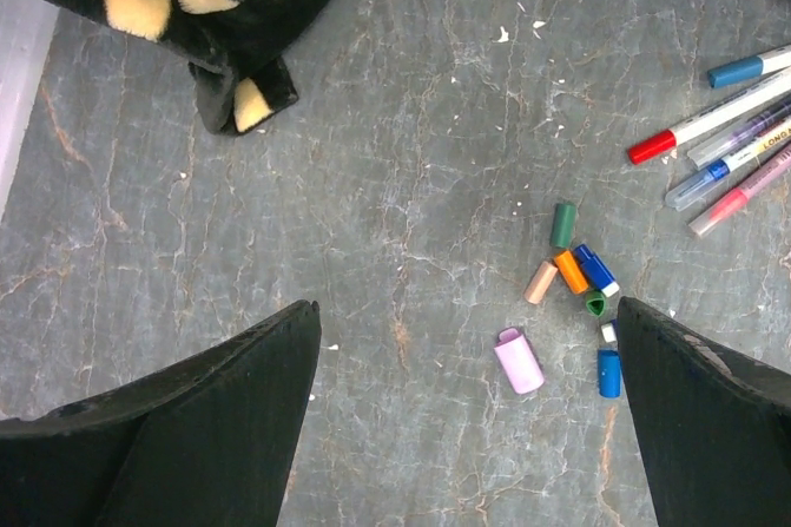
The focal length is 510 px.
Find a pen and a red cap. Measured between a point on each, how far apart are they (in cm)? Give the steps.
Pen: at (737, 197), depth ≈ 33.3 cm
Red cap: at (660, 143), depth ≈ 33.7 cm
Gap across the image ≈ 6.1 cm
Depth gap = 33.7 - 33.3 = 0.4 cm
Total distance = √(gap across the image² + depth gap²) = √(6.1² + 0.4²) = 6.1 cm
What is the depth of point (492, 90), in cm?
36.1
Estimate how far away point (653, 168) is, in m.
0.35
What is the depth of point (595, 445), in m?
0.38
